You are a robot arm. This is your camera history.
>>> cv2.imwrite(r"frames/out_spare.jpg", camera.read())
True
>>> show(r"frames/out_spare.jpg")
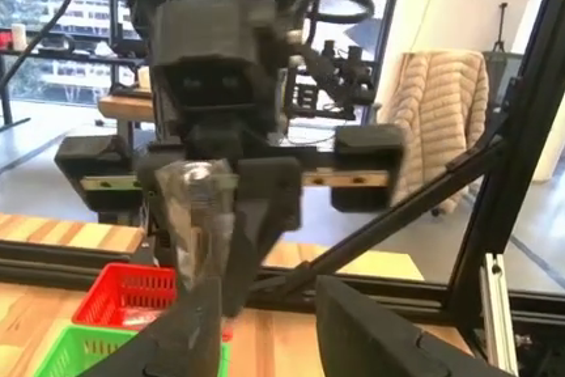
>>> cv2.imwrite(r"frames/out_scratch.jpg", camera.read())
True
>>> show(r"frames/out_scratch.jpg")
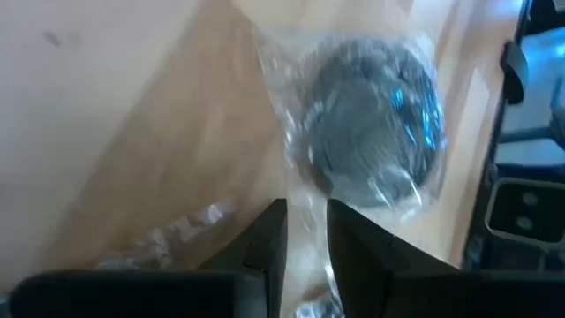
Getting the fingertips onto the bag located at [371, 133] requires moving 30 millimetres right, 23 millimetres up and 33 millimetres forward.
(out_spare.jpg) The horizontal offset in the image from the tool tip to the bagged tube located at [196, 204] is 27 millimetres left.
